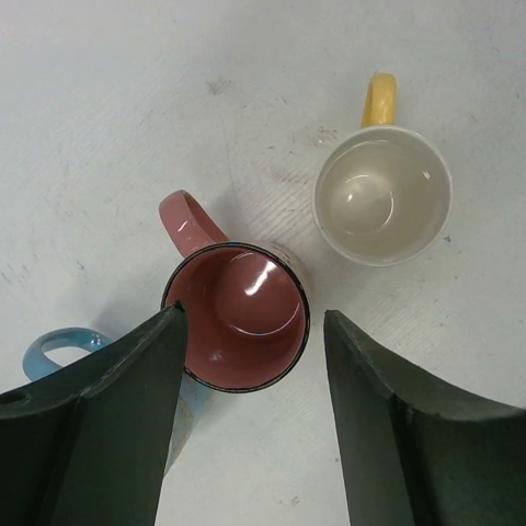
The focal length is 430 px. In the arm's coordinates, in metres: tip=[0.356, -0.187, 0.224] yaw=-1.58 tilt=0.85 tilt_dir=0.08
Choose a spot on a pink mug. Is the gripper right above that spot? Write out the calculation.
Pink mug: pixel (241, 290)
Spot straight below the gripper: (290, 279)
Gap right in the image ≈ -0.040 m
Gap up in the image ≈ -0.009 m
Image right, in the arm's axes = (cos(yaw), sin(yaw)) = (cos(-1.58), sin(-1.58)) = (-0.009, -1.000)
Image up, in the arm's axes = (-sin(yaw), cos(yaw)) = (1.000, -0.009)
Move = gap right × image right + gap up × image up = -0.040 × (-0.009, -1.000) + (-0.009) × (1.000, -0.009) = (-0.009, 0.040) m
Target = tip + move = (0.356, -0.187) + (-0.009, 0.040) = (0.347, -0.147) m
Length of the move = √((-0.009)² + 0.040²) = 0.041 m
Lined up (within 0.02 m)? 0.041 ≥ 0.02, so no
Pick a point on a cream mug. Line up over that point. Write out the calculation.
Cream mug: pixel (382, 191)
Spot straight below the gripper: (290, 279)
Gap right in the image ≈ 0.071 m
Gap up in the image ≈ 0.070 m
Image right, in the arm's axes = (cos(yaw), sin(yaw)) = (cos(-1.58), sin(-1.58)) = (-0.009, -1.000)
Image up, in the arm's axes = (-sin(yaw), cos(yaw)) = (1.000, -0.009)
Move = gap right × image right + gap up × image up = 0.071 × (-0.009, -1.000) + 0.070 × (1.000, -0.009) = (0.069, -0.072) m
Target = tip + move = (0.356, -0.187) + (0.069, -0.072) = (0.425, -0.259) m
Length of the move = √(0.069² + (-0.072)²) = 0.100 m
Lined up before moving (within 0.02 m)? 0.100 ≥ 0.02, so no
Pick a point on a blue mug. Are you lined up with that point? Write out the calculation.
Blue mug: pixel (39, 366)
Spot straight below the gripper: (290, 279)
Gap right in the image ≈ -0.156 m
Gap up in the image ≈ -0.052 m
Image right, in the arm's axes = (cos(yaw), sin(yaw)) = (cos(-1.58), sin(-1.58)) = (-0.009, -1.000)
Image up, in the arm's axes = (-sin(yaw), cos(yaw)) = (1.000, -0.009)
Move = gap right × image right + gap up × image up = -0.156 × (-0.009, -1.000) + (-0.052) × (1.000, -0.009) = (-0.051, 0.156) m
Target = tip + move = (0.356, -0.187) + (-0.051, 0.156) = (0.305, -0.031) m
Length of the move = √((-0.051)² + 0.156²) = 0.164 m
Lined up (within 0.02 m)? 0.164 ≥ 0.02, so no
